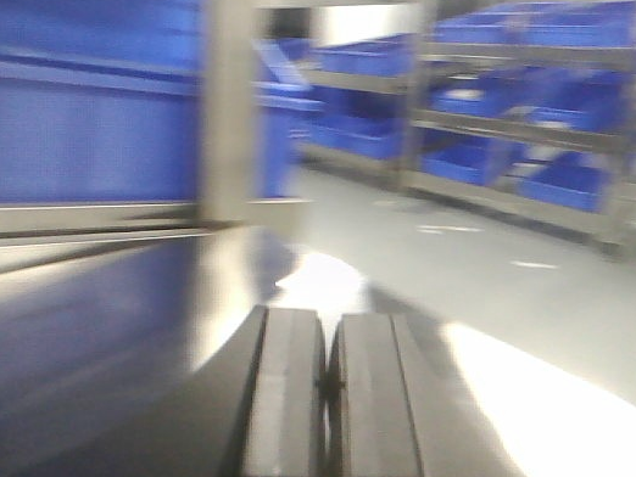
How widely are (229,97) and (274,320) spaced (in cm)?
61.3

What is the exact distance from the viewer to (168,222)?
0.746 meters

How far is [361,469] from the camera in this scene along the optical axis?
0.072 m

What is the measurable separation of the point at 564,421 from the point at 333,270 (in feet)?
0.940

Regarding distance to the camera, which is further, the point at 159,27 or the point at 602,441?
the point at 159,27

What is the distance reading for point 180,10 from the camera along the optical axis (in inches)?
36.94

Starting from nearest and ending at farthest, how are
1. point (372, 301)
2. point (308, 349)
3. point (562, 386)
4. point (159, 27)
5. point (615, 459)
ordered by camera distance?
point (308, 349) → point (615, 459) → point (562, 386) → point (372, 301) → point (159, 27)

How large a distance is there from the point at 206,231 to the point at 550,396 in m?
0.459

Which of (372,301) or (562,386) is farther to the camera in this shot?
(372,301)

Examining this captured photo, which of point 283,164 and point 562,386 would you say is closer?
point 562,386

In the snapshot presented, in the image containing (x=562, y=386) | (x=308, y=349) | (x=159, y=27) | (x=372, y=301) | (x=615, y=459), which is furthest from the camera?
(x=159, y=27)

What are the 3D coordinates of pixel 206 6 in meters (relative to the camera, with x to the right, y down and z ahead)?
(-0.126, -0.263, 0.669)

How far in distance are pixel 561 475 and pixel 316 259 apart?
357mm

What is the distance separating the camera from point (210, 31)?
2.157 feet

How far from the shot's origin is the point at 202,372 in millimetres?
101

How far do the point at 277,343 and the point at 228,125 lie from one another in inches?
24.70

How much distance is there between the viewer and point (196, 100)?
0.731 metres

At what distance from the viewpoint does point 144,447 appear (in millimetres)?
72

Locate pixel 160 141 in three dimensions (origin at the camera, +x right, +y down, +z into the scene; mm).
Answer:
(-193, -119, 731)

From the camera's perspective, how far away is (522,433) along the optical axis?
14.88 inches

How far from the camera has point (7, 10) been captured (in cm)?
82.4

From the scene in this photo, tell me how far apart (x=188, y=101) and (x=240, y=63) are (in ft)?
0.306

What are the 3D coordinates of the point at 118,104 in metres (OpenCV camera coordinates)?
(-0.229, -0.155, 0.685)
